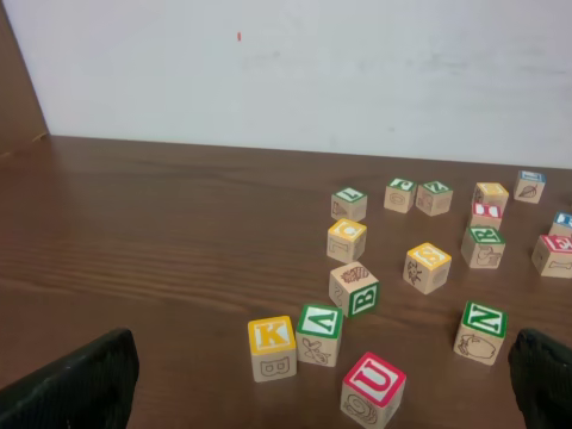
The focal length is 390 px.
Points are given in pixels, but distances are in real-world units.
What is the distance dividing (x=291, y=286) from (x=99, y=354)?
0.908ft

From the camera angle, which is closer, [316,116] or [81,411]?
[81,411]

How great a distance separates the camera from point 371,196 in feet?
1.622

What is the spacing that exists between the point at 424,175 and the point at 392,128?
0.093 m

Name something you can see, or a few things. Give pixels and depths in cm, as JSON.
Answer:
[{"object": "white wall", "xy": [353, 72], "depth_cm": 55.1}]

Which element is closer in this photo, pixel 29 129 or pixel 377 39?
pixel 377 39

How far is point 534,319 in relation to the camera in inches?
12.11

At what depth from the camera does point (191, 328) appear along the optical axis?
31.7 cm

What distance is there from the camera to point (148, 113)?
2.127ft

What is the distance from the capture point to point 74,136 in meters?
0.699

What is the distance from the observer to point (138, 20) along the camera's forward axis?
57.6 cm

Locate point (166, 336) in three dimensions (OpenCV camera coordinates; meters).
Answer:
(-0.093, 0.095, 0.311)

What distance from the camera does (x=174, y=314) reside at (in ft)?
1.089

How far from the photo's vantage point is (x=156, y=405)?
26.1 centimetres

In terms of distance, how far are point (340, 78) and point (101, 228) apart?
14.61 inches

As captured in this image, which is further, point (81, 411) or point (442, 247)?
point (442, 247)

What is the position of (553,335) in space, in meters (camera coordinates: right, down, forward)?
(0.216, 0.098, 0.292)

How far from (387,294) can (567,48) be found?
0.432 m
